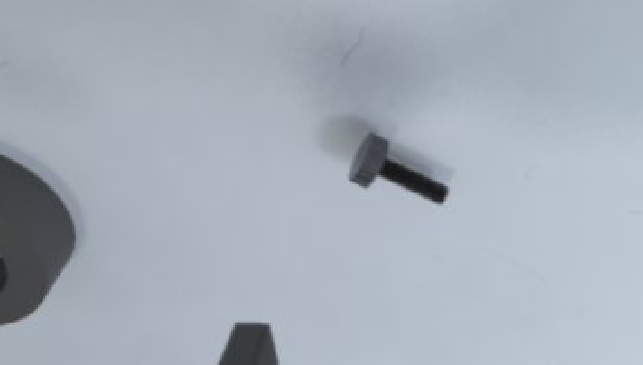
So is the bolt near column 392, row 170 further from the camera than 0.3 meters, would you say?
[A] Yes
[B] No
B

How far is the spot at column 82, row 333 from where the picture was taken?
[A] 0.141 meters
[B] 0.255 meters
B

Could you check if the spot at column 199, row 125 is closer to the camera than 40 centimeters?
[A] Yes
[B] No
A

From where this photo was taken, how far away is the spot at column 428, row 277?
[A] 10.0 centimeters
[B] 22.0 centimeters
B

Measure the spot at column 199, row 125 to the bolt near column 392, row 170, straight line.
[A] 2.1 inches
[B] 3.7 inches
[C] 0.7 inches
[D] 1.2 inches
A

